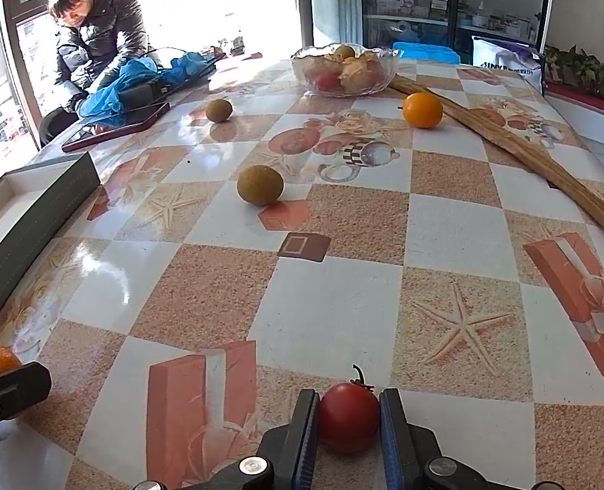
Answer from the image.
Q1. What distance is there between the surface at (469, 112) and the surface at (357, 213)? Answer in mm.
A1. approximately 199 millimetres

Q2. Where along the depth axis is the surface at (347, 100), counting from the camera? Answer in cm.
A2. approximately 35.8 centimetres

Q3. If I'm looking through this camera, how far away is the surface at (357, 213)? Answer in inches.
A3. approximately 8.0 inches

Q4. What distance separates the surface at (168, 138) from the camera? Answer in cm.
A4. approximately 33.6 centimetres

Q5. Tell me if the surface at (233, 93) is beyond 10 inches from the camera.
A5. yes

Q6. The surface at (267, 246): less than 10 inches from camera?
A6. yes

